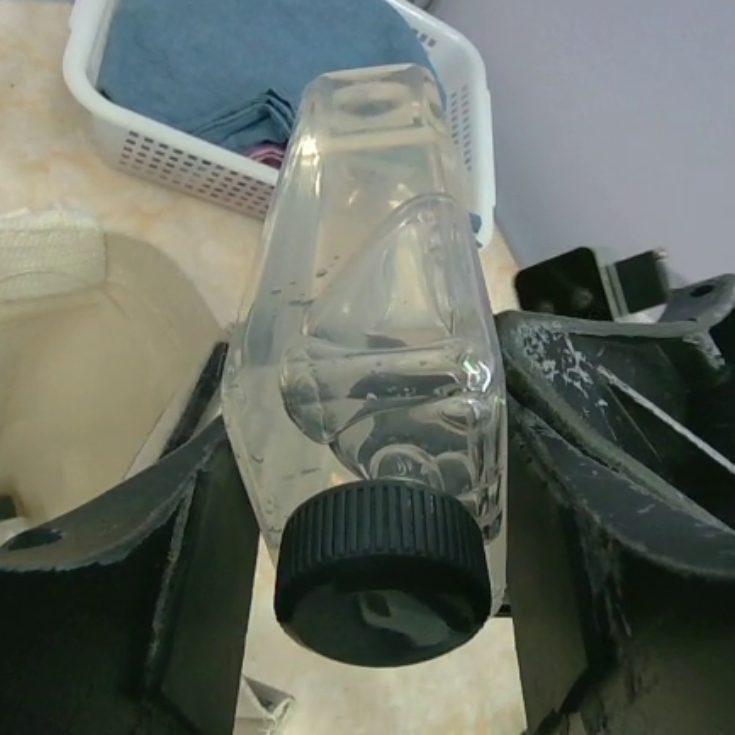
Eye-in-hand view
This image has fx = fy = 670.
Give your best guess for how wide the dark ribbed cap at <382, 583> is. A rough figure will do.
=> about 3 centimetres
